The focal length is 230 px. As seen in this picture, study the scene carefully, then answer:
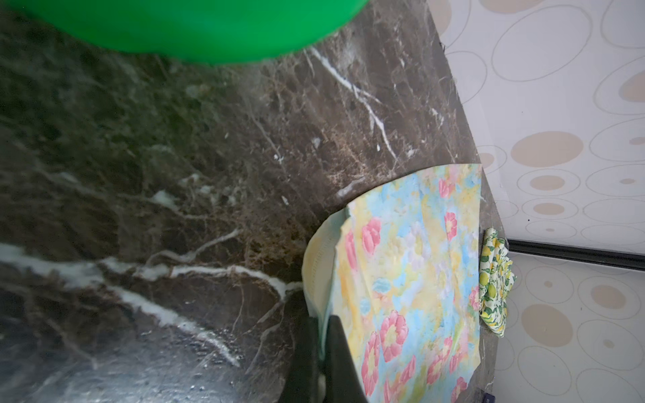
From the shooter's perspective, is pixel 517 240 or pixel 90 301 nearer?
pixel 90 301

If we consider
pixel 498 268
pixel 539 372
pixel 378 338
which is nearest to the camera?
pixel 378 338

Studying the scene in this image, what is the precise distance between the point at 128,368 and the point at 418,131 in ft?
1.048

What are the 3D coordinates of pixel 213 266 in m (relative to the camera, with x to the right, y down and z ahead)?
(-0.059, 0.033, 0.126)

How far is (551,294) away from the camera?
2.214 feet

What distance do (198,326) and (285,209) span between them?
0.079 m

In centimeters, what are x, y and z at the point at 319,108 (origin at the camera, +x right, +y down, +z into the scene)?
(-0.1, -6.7, 17.5)

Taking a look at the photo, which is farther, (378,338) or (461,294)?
(461,294)

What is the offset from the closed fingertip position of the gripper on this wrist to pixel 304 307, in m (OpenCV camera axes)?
(-0.011, 0.023, 0.076)

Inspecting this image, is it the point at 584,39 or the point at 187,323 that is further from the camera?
the point at 584,39

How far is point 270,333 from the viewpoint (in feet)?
0.496

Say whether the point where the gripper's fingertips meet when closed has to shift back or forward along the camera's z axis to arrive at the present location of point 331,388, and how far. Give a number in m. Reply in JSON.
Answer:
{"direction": "back", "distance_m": 0.032}

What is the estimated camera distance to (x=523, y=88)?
0.382 metres

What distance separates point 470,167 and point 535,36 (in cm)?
18.7

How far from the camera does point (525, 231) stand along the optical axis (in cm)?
70.7

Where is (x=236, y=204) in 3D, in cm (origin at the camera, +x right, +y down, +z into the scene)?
(-4.9, 0.1, 13.4)

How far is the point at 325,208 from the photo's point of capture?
0.182 metres

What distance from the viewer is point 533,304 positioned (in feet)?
2.259

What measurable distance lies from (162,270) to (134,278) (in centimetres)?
1.0

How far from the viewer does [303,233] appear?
16.8 centimetres

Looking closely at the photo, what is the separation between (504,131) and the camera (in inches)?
18.13

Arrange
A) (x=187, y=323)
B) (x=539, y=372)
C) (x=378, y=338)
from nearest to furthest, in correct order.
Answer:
(x=187, y=323) → (x=378, y=338) → (x=539, y=372)

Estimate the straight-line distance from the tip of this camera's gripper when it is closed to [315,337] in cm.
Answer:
1.5

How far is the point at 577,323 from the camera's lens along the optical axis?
61.8cm

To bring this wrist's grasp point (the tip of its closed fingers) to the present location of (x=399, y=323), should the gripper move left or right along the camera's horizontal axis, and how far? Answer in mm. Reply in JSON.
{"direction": "right", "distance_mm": 84}

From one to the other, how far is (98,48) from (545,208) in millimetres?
850

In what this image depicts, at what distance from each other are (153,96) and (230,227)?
2.78 inches
